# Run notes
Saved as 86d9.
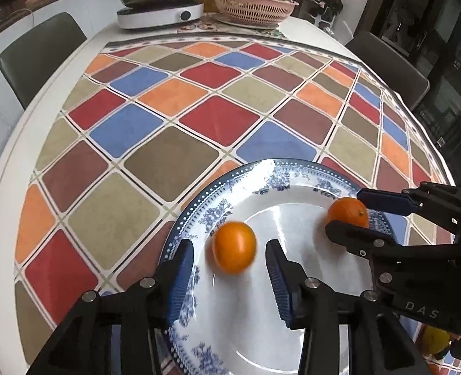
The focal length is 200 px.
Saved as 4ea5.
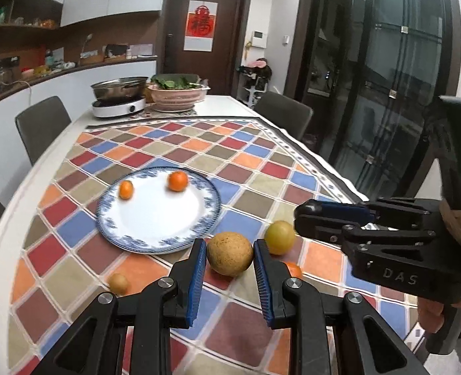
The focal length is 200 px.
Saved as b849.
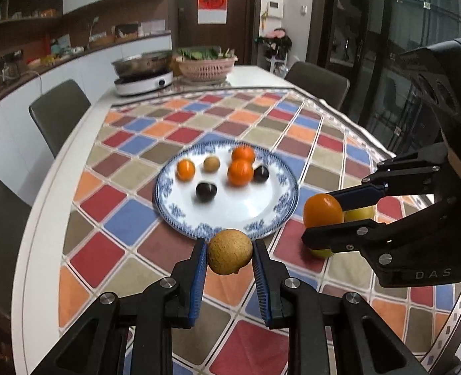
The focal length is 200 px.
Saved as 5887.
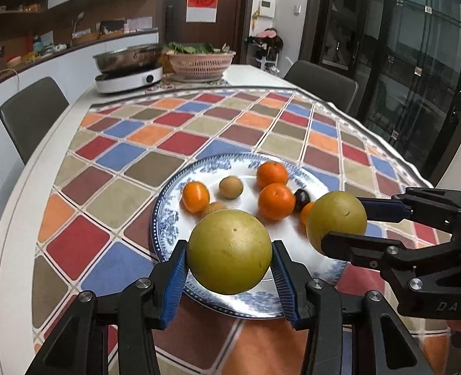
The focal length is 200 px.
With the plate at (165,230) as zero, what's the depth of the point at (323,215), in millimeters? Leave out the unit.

-66

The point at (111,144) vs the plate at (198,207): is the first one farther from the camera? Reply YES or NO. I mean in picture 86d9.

YES.

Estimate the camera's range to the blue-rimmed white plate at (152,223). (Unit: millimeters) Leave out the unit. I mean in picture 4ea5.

303

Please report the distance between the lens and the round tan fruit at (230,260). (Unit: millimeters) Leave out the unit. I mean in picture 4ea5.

104

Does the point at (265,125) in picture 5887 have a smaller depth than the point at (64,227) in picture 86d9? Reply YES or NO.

NO.

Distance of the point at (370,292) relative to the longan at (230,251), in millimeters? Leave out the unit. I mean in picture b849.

221

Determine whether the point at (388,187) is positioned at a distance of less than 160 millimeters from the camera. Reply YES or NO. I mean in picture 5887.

NO.

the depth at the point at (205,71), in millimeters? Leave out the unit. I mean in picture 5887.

590

